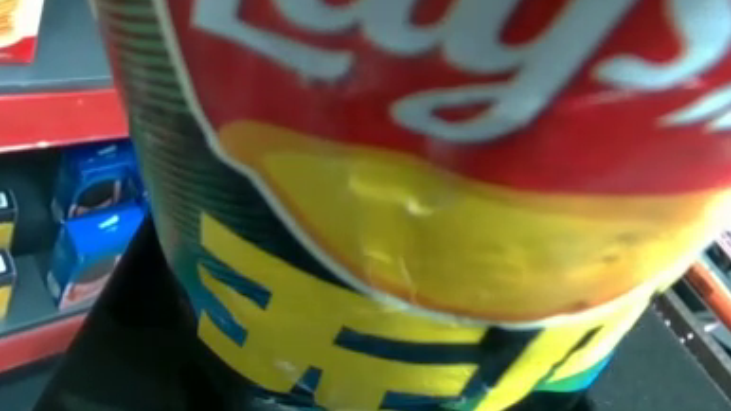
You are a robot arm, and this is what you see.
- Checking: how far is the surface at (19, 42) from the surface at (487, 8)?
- about 43.1 centimeters
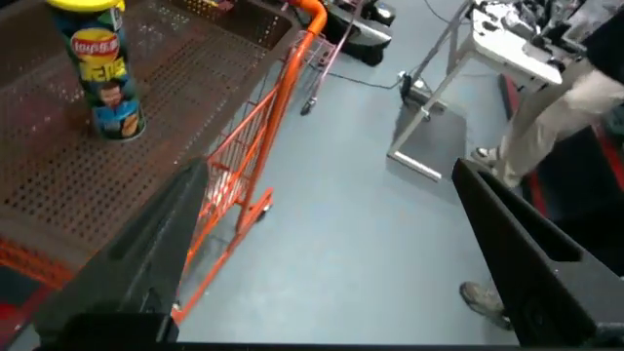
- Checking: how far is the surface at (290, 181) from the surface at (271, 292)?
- about 47.3 centimeters
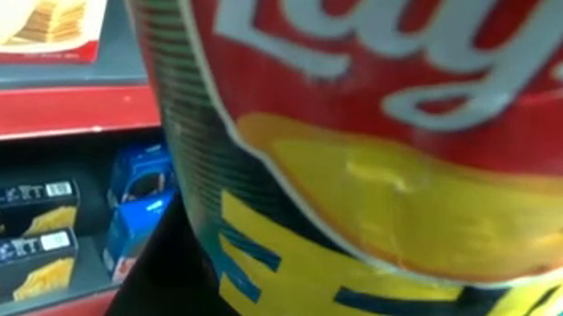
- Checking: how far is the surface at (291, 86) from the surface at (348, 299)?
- about 2.9 centimeters
